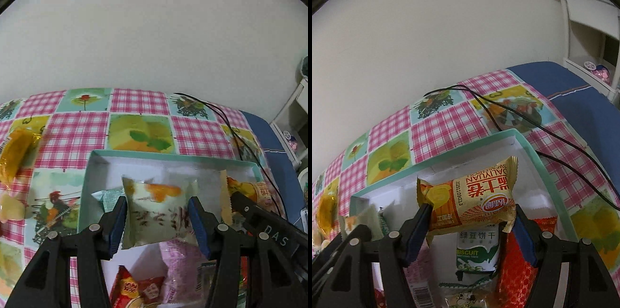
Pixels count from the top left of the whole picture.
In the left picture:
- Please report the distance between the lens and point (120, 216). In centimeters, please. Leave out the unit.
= 8.6
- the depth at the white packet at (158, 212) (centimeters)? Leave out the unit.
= 10.9
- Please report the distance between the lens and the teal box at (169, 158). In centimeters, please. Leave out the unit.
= 20.5
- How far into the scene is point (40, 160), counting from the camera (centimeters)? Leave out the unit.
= 18.2
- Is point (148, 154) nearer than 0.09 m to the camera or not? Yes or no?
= no
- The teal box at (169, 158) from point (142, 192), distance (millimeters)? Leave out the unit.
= 98
